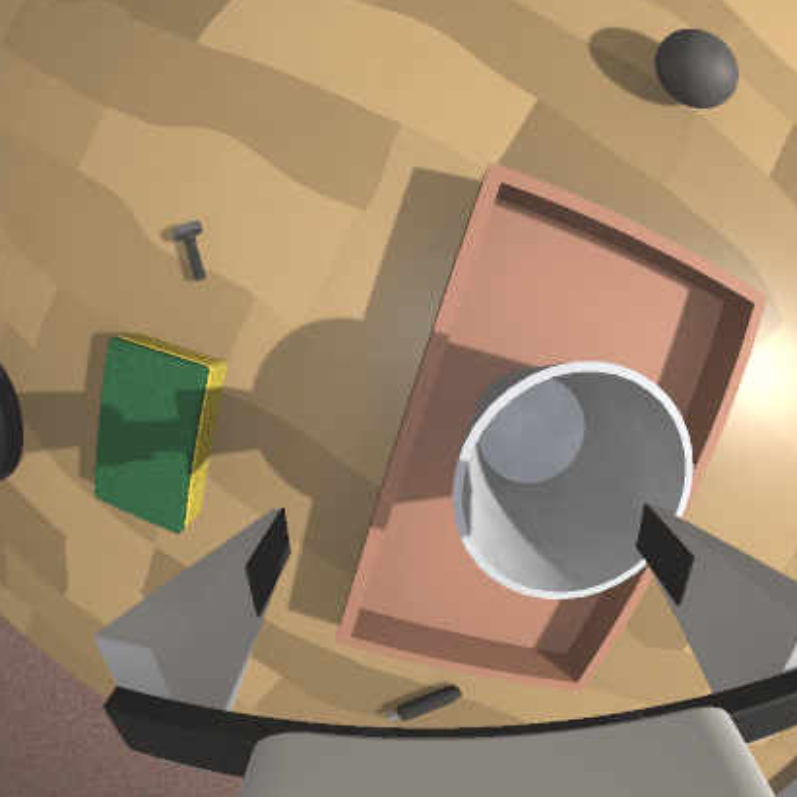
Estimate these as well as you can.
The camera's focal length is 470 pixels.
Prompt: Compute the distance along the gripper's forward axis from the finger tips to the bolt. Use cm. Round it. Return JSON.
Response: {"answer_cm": 9}

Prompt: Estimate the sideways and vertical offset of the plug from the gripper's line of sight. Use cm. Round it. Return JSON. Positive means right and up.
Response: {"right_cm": -1, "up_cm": -17}

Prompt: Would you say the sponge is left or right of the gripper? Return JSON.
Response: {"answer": "left"}

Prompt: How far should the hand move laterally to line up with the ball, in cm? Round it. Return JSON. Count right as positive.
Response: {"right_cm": 11}

